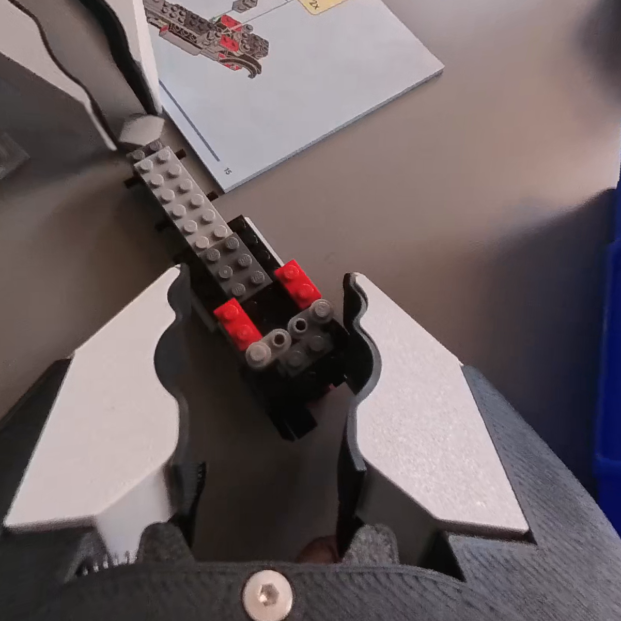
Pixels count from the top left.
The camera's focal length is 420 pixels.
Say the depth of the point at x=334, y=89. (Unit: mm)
~197 mm
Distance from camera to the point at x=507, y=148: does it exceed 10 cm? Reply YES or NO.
YES
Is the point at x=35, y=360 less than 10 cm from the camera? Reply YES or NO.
NO
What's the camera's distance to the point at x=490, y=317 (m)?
~0.174 m
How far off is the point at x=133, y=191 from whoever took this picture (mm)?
~170 mm
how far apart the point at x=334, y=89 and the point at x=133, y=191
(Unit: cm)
~10.5 cm
